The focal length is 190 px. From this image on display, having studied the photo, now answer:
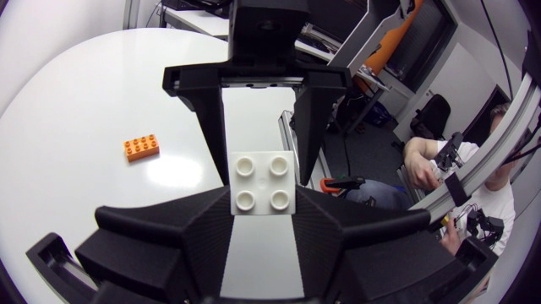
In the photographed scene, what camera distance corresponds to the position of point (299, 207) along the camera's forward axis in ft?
0.279

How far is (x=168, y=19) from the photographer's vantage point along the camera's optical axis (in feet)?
3.406

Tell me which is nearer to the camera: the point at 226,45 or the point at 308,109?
the point at 308,109

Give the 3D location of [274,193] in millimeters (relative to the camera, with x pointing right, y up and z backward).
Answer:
(6, -27, -91)

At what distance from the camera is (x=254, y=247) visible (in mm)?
263

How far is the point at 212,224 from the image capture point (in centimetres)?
6.5

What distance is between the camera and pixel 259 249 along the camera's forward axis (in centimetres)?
26.4

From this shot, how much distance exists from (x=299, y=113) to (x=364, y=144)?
7.027 ft

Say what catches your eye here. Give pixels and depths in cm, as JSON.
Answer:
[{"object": "orange flat brick", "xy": [142, 145], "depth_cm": 28.8}]

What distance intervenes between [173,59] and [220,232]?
0.609 m

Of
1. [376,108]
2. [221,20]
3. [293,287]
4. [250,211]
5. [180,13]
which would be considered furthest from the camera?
[376,108]

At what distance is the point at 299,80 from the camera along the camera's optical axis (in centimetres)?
15.3

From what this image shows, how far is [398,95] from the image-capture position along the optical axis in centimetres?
258.3

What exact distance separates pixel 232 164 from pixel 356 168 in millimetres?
1792

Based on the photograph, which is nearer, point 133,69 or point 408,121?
point 133,69

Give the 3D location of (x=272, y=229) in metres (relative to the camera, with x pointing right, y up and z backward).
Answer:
(0.019, -0.153, -0.295)

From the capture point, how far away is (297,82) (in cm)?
15.5

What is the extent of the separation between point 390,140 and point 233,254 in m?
2.911
